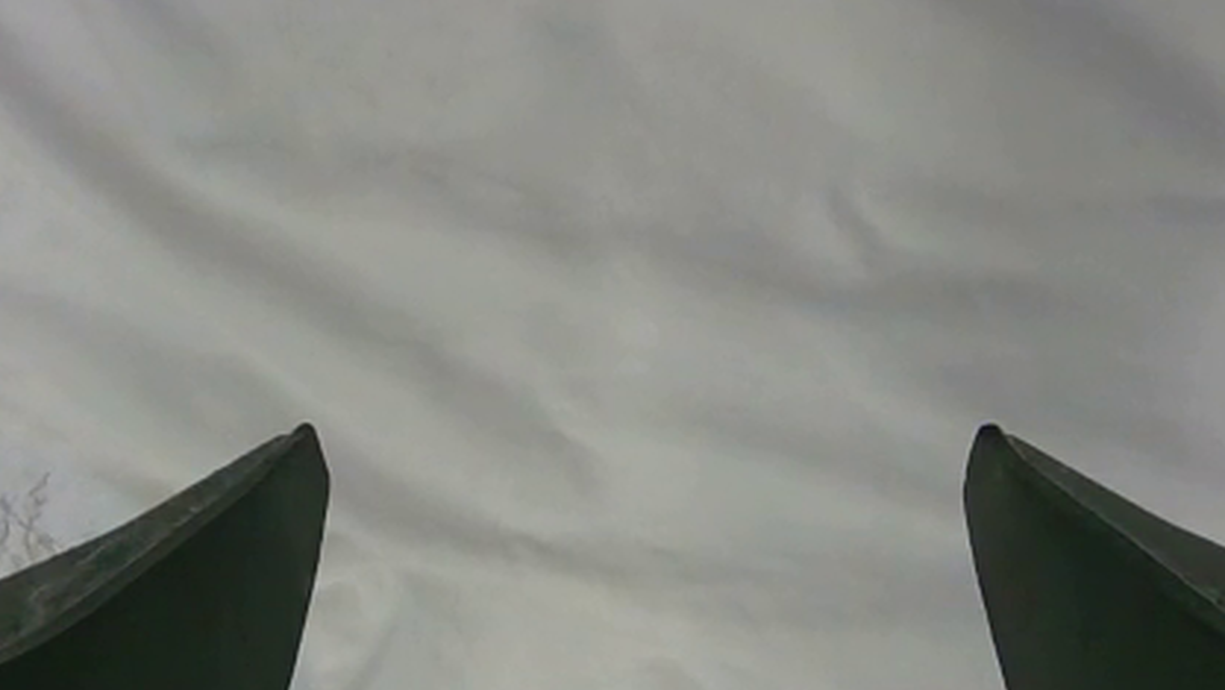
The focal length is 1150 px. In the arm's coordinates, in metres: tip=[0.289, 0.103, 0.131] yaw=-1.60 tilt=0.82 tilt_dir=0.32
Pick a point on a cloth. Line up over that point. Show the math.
Cloth: pixel (644, 66)
Where the gripper would land: (831, 341)
Offset right in the picture ≈ -0.044 m
Offset up in the picture ≈ 0.063 m
Picture right, in the arm's axes = (cos(yaw), sin(yaw)) = (cos(-1.60), sin(-1.60)) = (-0.029, -1.000)
Picture up, in the arm's axes = (-sin(yaw), cos(yaw)) = (1.000, -0.029)
Move = offset right × picture right + offset up × picture up = -0.044 × (-0.029, -1.000) + 0.063 × (1.000, -0.029) = (0.064, 0.042) m
Goal = tip + move = (0.289, 0.103) + (0.064, 0.042) = (0.353, 0.145) m
Distance to move = √(0.064² + 0.042²) = 0.077 m
Already lined up (within 0.02 m)? 0.077 ≥ 0.02, so no
